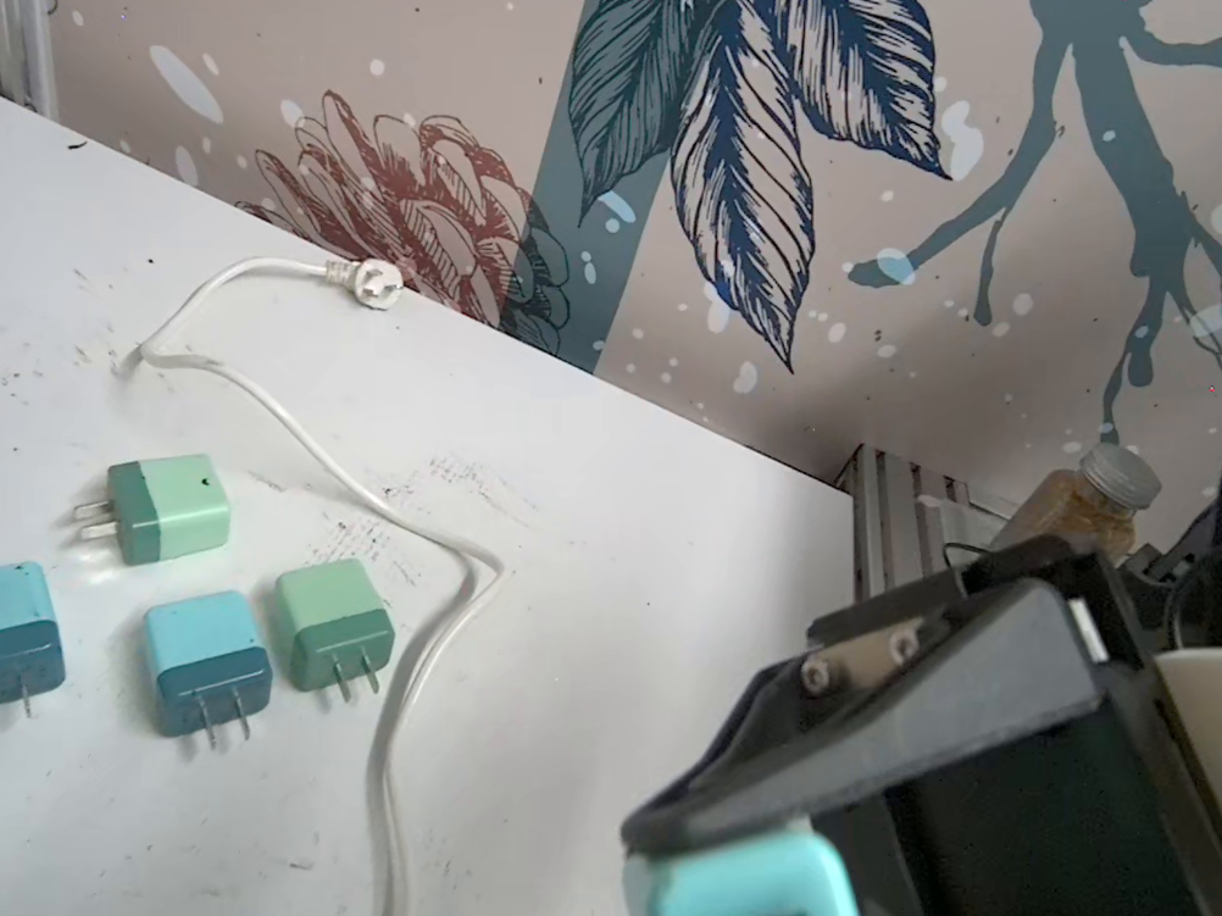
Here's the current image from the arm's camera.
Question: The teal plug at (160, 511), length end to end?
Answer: 2.7 inches.

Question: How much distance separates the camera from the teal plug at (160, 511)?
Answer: 14.5 inches.

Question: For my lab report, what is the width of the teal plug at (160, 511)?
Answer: 1.7 inches.

